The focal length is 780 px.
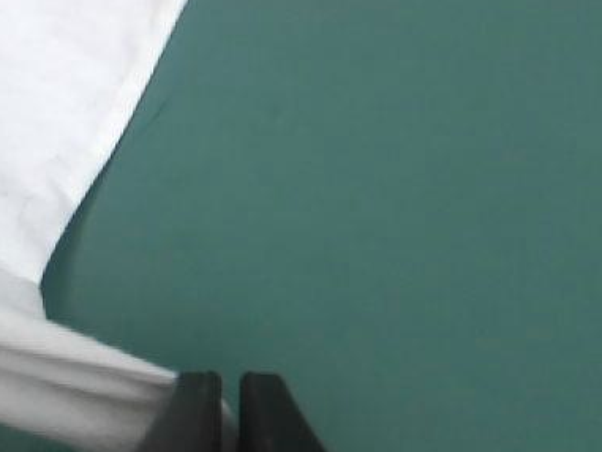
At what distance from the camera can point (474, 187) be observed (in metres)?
0.26

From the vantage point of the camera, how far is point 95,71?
24.2 cm

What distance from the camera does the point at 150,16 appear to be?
0.815ft

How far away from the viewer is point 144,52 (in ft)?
0.81

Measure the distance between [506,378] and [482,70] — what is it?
0.10 m

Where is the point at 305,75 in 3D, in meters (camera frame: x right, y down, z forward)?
(0.001, -0.049, 0.254)

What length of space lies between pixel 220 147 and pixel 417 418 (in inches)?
3.98

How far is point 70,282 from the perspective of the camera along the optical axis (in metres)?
0.23

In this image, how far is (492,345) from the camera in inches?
9.67

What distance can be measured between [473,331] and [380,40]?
9.8 cm

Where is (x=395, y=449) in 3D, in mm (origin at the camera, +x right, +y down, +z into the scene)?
(27, 65, 233)

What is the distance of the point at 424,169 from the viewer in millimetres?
254

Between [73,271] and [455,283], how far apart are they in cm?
11.7

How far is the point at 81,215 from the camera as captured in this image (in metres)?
0.23

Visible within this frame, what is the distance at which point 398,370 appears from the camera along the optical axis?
23.9 centimetres

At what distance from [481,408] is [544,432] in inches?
0.77

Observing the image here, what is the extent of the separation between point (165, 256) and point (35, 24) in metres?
0.09

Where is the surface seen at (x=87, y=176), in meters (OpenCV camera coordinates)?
(-0.065, -0.015, 0.232)
